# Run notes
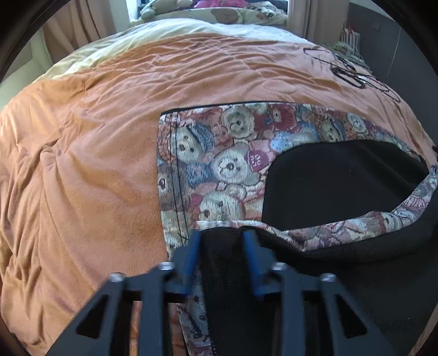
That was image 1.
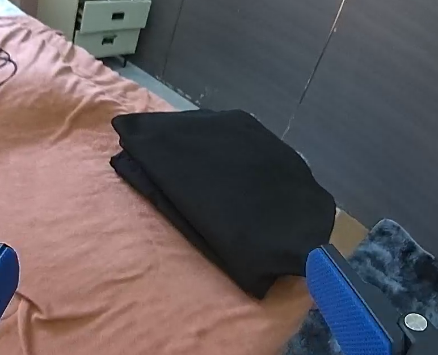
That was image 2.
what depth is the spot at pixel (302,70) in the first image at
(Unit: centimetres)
approx. 25.1 cm

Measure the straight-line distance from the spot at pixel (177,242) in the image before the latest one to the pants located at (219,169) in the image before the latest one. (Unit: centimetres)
approx. 6.7 cm

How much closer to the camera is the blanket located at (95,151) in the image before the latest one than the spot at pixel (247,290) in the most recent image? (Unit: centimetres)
26.3 cm

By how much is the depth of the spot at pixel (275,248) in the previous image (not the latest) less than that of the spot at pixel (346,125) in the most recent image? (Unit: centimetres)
115.7 cm

